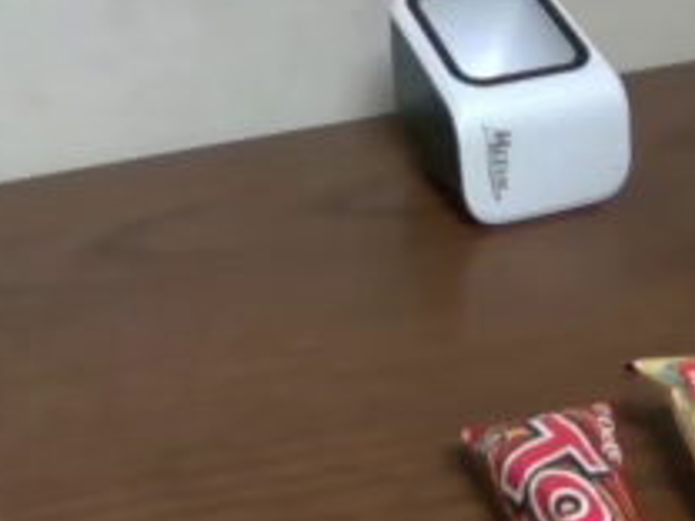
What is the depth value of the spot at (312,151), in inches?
It's 24.4 in away.
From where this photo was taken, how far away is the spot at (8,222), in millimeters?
It's roughly 569 mm from the lens.
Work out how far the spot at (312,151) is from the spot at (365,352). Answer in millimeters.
I'd say 207 mm.
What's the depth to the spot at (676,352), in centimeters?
Somewhere near 42.4 cm.
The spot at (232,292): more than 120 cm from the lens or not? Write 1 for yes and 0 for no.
0
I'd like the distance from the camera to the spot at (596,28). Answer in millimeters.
I'd say 671 mm.
